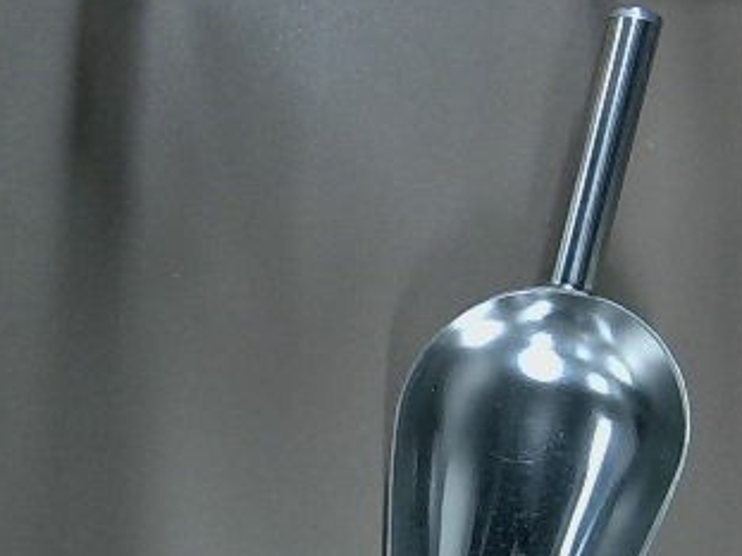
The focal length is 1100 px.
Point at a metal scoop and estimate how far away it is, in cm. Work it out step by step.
Location: (542, 416)
Opposite edges: (464, 313), (687, 409)
Apparent span = √((687 − 464)² + (409 − 313)²) = 243 px
True span ≈ 8.1 cm
Distance from the camera = focal length × true span / apparent span = 1100 × 8.1 / 243 = 36.7 cm
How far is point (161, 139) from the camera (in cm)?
41.2
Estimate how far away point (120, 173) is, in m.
0.412
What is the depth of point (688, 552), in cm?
40.6
